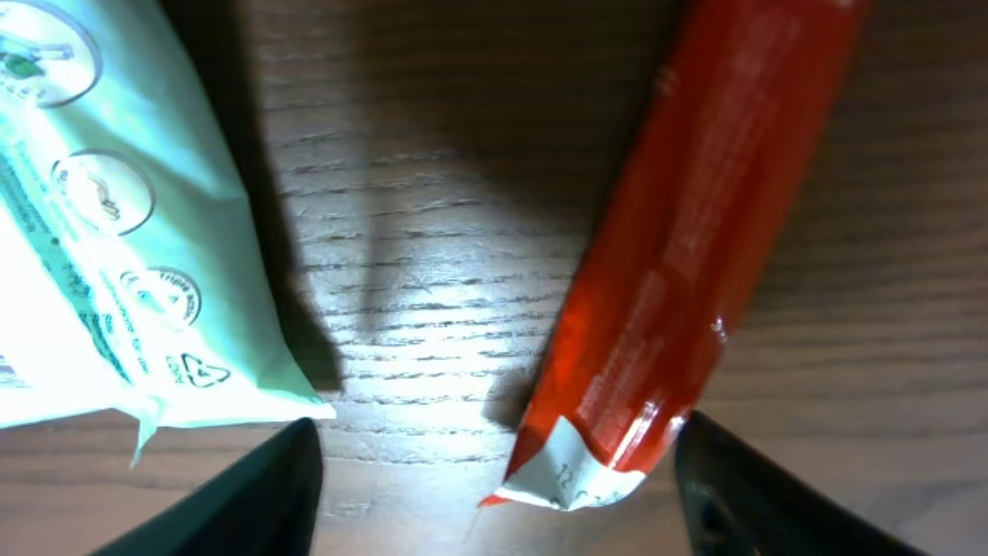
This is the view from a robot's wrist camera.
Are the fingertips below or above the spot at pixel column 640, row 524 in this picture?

above

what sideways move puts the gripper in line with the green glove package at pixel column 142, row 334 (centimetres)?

6.1 centimetres left

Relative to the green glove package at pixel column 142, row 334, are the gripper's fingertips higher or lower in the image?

lower

